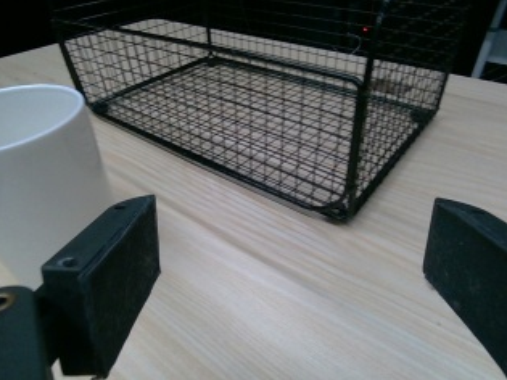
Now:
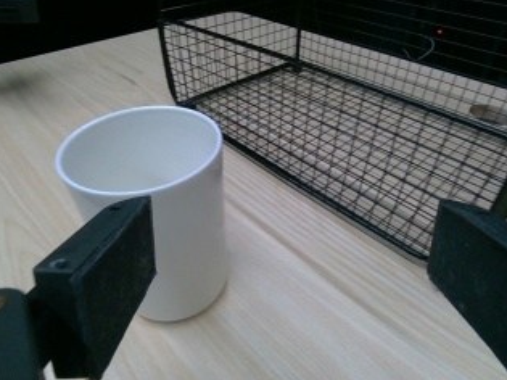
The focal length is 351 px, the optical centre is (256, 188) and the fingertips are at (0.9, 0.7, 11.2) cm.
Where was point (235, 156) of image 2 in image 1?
[144, 145]
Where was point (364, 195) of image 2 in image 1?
[265, 163]
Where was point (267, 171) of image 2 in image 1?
[175, 155]
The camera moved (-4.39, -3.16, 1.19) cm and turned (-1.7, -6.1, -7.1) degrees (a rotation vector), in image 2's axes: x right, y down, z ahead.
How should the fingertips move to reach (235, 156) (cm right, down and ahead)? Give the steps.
Same point in image 1: (144, 145)
Lens distortion: small
Corrected for the turn = (144, 145) rotated by (1.7, 6.1, 7.1) degrees = (190, 125)
Shift in x = 190 - 235 = -45 px
Pixels from centre = 190 - 256 = -66 px
Depth = (focal length * move right - pixels from centre * move ahead) / shift = (351 * (-4.39) - (-66) * 1.19) / (-45) = (-1540.89 - (-78.54)) / (-45) = -1462.35 / (-45) = 32.5 cm
Right of the camera = (x - centre x) * depth / focal length = (235 - 256) * 32.5 / 351 = -1.9 cm
Down from the camera = (y - centre y) * depth / focal length = (156 - 188) * 32.5 / 351 = -3.0 cm
Offset = (right, down, depth) - fingertips = (-1.9, -3.0, 32.5) - (0.9, 0.7, 11.2) = (-2.8, -3.7, 21.3) cm
Between the fingers? no
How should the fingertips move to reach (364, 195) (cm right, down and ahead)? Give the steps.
Same point in image 1: (265, 163)
Lens distortion: small
Corrected for the turn = (265, 163) rotated by (1.7, 6.1, 7.1) degrees = (306, 156)
Shift in x = 306 - 364 = -58 px
Pixels from centre = 306 - 256 = 50 px
Depth = (focal length * move right - pixels from centre * move ahead) / shift = (351 * (-4.39) - 50 * 1.19) / (-58) = (-1540.89 - 59.5) / (-58) = -1600.39 / (-58) = 27.6 cm
Right of the camera = (x - centre x) * depth / focal length = (364 - 256) * 27.6 / 351 = 8.5 cm
Down from the camera = (y - centre y) * depth / focal length = (195 - 188) * 27.6 / 351 = 0.6 cm
Offset = (right, down, depth) - fingertips = (8.5, 0.6, 27.6) - (0.9, 0.7, 11.2) = (7.6, -0.1, 16.4) cm
Between the fingers? no
